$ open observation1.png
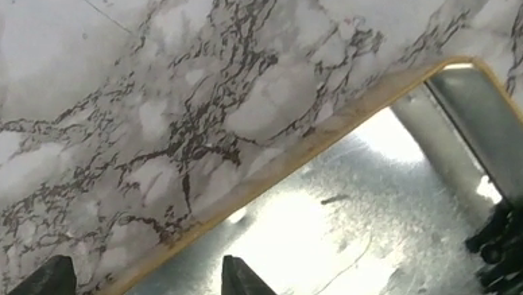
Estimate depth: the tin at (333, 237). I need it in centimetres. 24.3
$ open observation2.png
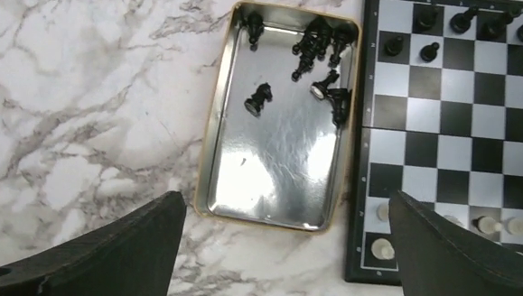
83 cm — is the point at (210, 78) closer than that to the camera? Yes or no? Yes.
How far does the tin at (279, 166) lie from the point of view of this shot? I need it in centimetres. 37.3
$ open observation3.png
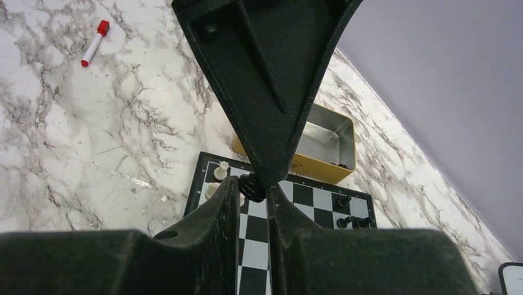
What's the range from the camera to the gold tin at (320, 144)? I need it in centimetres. 48.0
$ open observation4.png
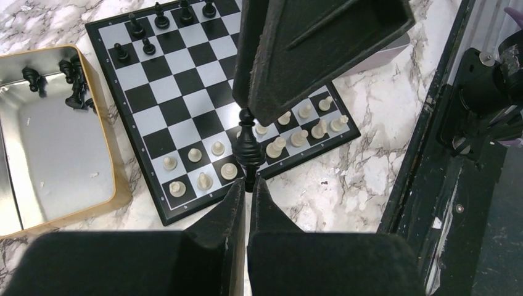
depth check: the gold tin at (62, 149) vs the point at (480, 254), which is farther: point at (480, 254)
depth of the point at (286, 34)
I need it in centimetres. 11.5
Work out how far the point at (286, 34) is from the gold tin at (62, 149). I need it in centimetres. 32.6
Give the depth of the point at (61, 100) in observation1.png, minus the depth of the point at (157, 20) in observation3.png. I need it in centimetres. -28.6
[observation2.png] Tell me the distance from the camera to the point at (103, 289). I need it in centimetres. 9.3
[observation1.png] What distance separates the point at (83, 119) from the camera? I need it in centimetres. 22.7
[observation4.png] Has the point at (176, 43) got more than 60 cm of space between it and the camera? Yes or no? No.
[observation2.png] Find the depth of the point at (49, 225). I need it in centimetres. 38.4
